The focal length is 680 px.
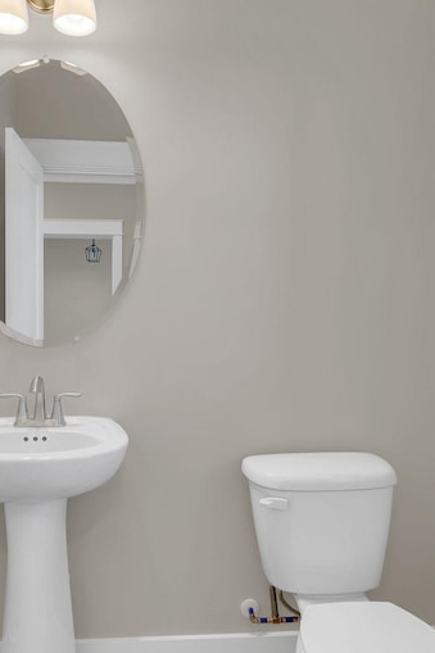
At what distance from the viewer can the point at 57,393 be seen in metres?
2.00

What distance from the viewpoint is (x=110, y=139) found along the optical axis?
1.98 meters

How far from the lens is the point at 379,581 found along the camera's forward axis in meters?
1.96

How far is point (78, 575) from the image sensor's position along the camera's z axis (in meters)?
2.02

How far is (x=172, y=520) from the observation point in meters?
2.06

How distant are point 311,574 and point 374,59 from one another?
4.98 ft

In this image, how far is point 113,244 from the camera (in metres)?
2.00

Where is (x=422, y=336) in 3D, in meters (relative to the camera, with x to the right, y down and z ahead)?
(0.63, 0.03, 2.17)

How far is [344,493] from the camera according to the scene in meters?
1.87

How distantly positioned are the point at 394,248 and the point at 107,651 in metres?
1.49

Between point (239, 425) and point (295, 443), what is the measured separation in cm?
18

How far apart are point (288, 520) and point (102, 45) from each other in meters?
1.45

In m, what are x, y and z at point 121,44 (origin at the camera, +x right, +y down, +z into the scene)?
(-0.29, -0.83, 1.99)

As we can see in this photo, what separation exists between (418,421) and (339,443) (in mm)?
260

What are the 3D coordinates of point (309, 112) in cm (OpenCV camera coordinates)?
(27, -65, 209)

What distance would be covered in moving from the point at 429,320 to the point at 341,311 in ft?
0.91

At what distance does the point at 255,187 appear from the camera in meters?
2.07

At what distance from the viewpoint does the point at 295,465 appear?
1925 millimetres
